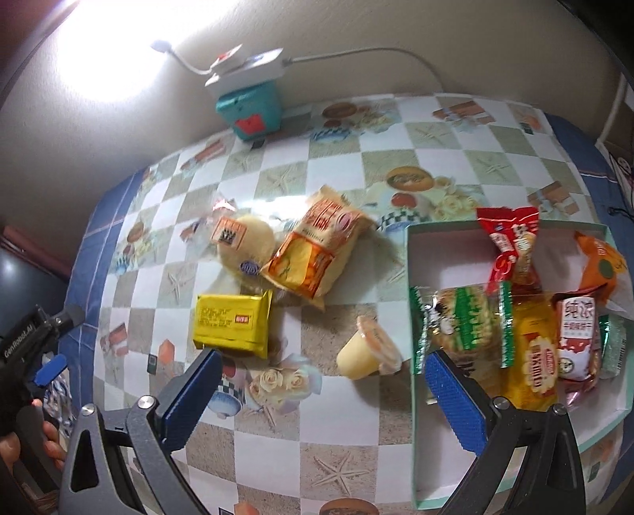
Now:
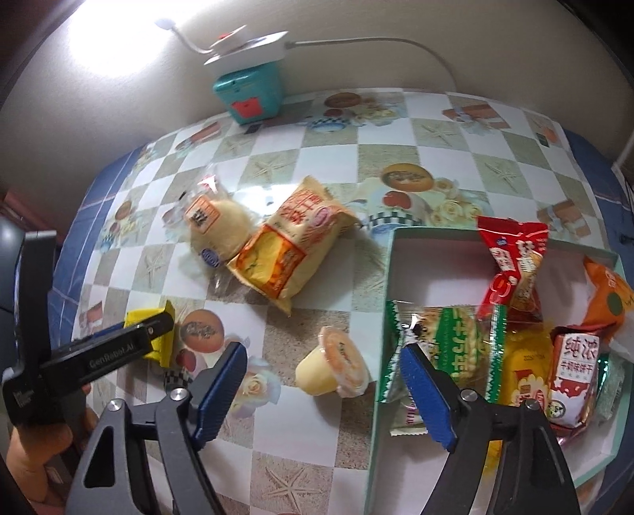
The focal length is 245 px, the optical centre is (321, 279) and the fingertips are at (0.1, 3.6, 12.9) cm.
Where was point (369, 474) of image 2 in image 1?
[413, 448]
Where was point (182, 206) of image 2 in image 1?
[200, 224]
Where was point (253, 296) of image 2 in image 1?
[286, 300]
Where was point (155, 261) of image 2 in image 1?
[179, 277]
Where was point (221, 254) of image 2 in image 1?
[259, 263]
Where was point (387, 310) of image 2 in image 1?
[411, 296]
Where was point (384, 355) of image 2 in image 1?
[413, 334]
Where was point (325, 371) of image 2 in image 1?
[366, 353]
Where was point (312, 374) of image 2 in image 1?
[353, 359]
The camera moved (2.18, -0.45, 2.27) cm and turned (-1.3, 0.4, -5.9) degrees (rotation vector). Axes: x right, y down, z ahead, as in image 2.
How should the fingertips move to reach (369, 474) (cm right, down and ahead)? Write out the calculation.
Same point in image 1: (413, 448)
Lens distortion: too large to triangulate
Estimated depth ~ 11.3 cm
Right of the camera ~ 3.0 cm
Down from the camera ~ 12.0 cm
Offset = (right, down, depth) - fingertips = (3.0, 12.0, 11.3) - (0.1, 3.6, 12.9) = (2.9, 8.4, -1.6) cm
Between the fingers? no
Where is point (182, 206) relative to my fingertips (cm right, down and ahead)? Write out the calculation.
Same point in image 1: (200, 224)
Lens distortion: too large to triangulate
Estimated depth ~ 19.5 cm
Right of the camera ~ -13.1 cm
Down from the camera ~ -6.8 cm
Offset = (right, down, depth) - fingertips = (-13.1, -6.8, 19.5) - (0.1, 3.6, 12.9) = (-13.2, -10.4, 6.6) cm
Between the fingers? no
